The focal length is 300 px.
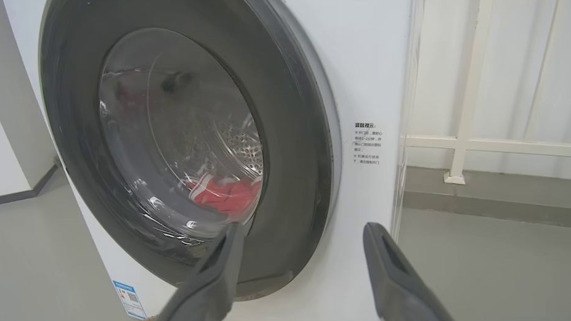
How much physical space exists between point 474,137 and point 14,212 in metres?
1.887

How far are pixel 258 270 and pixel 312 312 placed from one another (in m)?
0.128

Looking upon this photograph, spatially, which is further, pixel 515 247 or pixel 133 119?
pixel 515 247

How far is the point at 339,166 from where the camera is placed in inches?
13.53

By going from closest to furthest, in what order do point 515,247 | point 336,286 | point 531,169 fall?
point 336,286
point 515,247
point 531,169

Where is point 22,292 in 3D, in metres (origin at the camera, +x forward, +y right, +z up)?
(0.804, -0.737, -0.369)

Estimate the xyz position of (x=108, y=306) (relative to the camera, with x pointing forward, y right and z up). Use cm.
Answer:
(74.0, -45.2, -37.3)

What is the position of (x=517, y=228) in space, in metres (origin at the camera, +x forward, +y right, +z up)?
(0.941, 0.764, -0.225)

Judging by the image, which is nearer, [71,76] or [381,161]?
[381,161]

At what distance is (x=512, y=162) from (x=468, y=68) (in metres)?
0.410

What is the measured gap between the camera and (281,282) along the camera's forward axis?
0.371 meters

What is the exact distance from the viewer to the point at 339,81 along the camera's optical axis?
0.316m

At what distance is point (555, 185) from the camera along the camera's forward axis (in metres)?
1.000

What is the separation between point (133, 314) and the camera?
2.216 ft

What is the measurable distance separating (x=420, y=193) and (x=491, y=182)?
0.271 metres

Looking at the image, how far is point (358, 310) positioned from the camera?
0.404m

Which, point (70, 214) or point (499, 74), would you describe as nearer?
point (499, 74)

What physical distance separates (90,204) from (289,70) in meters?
0.433

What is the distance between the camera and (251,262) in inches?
15.49

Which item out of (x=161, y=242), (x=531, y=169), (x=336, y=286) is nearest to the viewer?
(x=336, y=286)

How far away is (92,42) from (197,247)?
315 mm

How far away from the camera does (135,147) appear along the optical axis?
517 mm

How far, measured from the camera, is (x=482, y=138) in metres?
0.993
